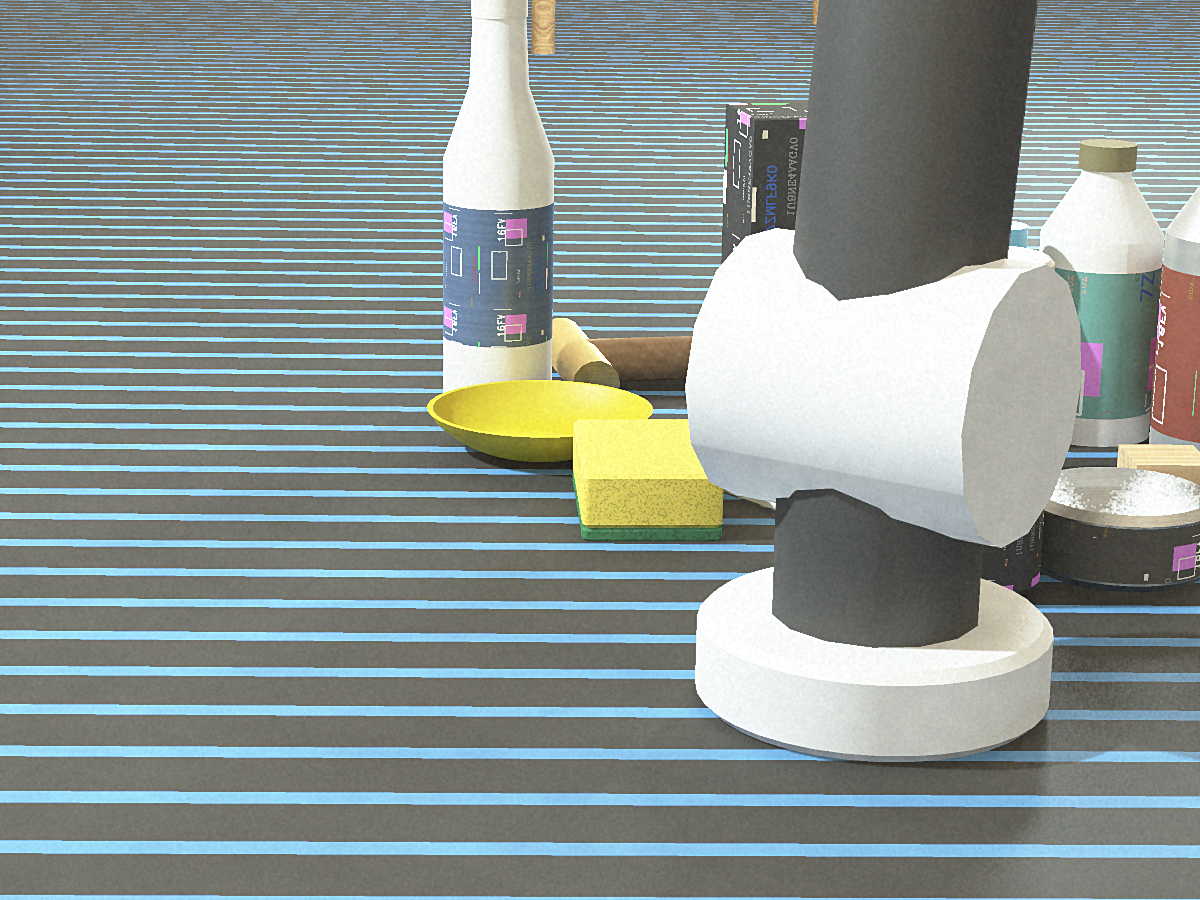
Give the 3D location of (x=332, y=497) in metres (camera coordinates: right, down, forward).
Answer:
(-0.130, 0.023, 1.209)

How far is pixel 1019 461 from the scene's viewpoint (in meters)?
0.905

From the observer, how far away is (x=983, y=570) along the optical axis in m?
1.061

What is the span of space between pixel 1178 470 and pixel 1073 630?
0.152 meters

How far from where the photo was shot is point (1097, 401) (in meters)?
1.314

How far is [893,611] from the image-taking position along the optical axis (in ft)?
2.994

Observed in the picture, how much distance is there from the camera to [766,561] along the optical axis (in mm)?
1124

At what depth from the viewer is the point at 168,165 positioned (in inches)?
84.84

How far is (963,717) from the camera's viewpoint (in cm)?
89.9

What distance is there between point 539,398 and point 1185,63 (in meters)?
1.871

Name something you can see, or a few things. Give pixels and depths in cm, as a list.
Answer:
- bowl (530, 415): 133.7 cm

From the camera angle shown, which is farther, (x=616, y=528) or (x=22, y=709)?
(x=616, y=528)

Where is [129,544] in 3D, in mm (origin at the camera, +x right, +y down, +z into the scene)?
(-214, 43, 1133)

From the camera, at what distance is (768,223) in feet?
4.279

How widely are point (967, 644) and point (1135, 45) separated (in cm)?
240.6

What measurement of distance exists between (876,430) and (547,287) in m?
0.499

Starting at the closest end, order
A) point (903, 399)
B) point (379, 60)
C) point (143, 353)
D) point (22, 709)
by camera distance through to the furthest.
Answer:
point (903, 399)
point (22, 709)
point (143, 353)
point (379, 60)

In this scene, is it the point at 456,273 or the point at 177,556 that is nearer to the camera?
the point at 177,556
